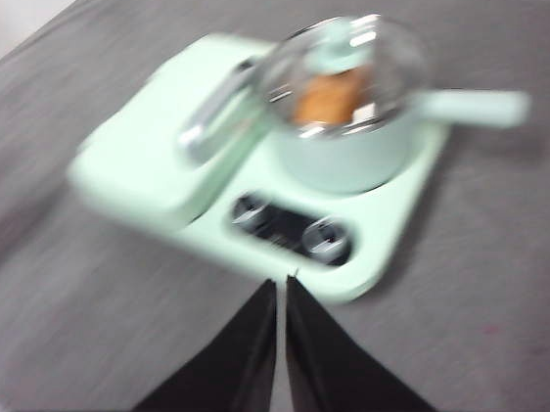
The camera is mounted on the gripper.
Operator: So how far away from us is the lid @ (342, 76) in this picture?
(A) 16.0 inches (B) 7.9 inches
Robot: A
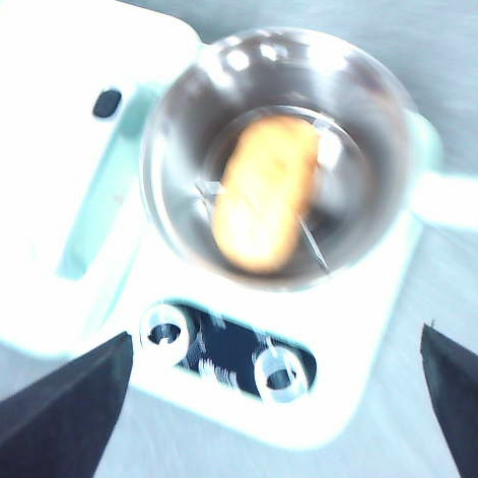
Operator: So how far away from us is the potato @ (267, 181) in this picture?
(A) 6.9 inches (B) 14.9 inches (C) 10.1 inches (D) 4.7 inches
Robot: C
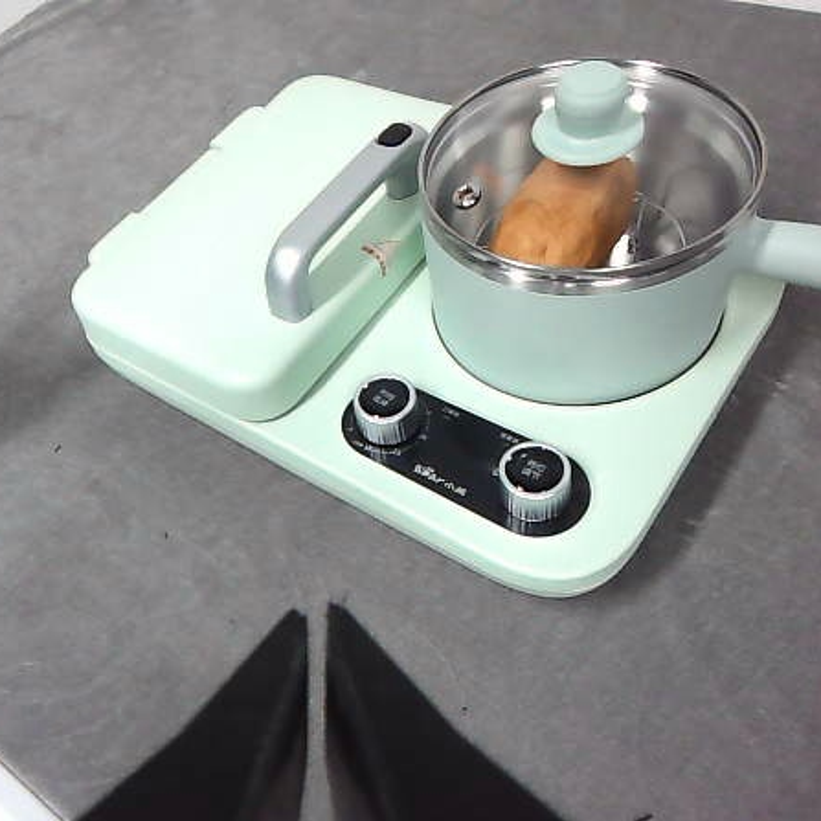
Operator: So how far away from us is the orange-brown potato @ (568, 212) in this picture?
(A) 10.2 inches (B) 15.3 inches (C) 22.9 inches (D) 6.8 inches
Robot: B
